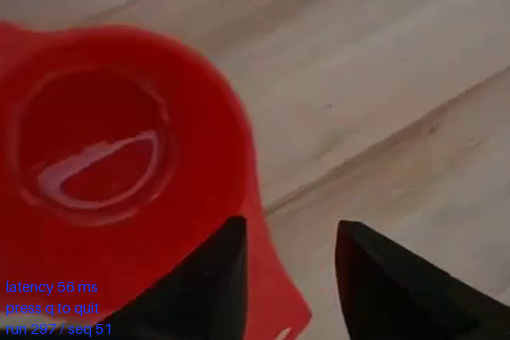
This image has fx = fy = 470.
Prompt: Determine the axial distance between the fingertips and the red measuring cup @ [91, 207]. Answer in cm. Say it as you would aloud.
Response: Four centimetres.

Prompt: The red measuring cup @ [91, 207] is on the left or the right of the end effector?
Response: Left.

